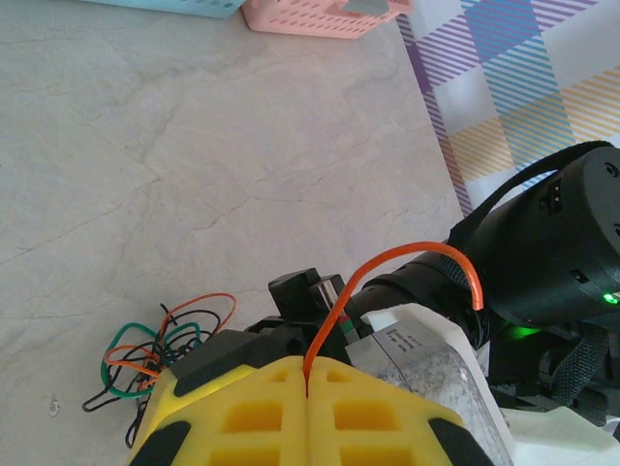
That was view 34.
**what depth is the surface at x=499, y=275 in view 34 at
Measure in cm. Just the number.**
15.4

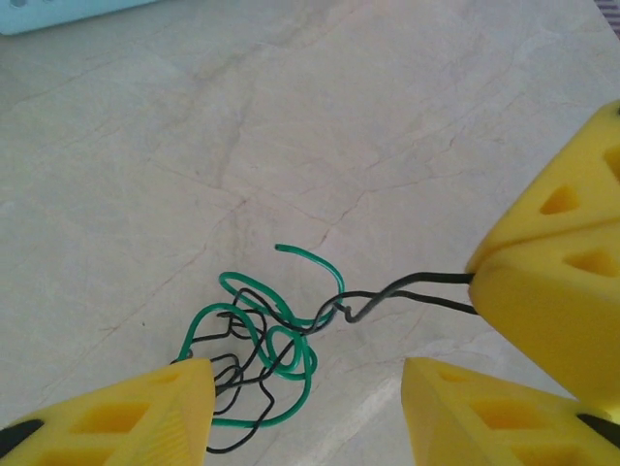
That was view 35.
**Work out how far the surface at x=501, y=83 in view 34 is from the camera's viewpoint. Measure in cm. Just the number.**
60.0

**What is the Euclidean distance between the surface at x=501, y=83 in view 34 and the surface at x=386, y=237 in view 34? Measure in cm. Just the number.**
35.1

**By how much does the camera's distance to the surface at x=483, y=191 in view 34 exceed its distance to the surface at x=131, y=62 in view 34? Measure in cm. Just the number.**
37.6

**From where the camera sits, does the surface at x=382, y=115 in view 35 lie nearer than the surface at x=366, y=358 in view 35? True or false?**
false

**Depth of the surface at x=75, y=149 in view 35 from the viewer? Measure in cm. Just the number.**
20.0

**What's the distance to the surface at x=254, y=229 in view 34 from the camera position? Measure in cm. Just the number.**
33.5

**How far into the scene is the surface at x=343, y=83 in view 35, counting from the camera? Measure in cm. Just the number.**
27.2

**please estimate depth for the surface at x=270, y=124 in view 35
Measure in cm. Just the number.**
24.4

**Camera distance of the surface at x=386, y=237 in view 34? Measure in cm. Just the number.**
46.4

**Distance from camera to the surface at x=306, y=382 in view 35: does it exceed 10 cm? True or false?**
true

